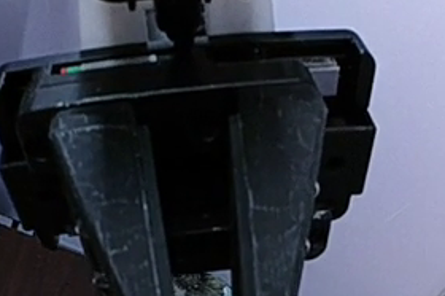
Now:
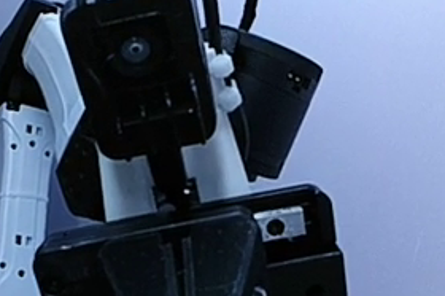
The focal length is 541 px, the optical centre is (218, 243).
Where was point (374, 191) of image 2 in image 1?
hidden
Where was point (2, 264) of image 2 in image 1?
out of view
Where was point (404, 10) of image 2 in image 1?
out of view
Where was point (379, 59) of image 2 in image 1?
out of view
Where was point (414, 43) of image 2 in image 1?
out of view
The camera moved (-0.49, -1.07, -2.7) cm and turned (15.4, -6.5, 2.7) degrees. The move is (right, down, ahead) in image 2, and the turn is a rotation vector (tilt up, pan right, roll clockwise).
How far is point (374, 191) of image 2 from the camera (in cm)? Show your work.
In image 1: hidden, so can't triangulate
Estimated depth ≈ 64.7 cm
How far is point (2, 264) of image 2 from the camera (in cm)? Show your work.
In image 1: out of view, so can't triangulate
Estimated depth ≈ 44.0 cm
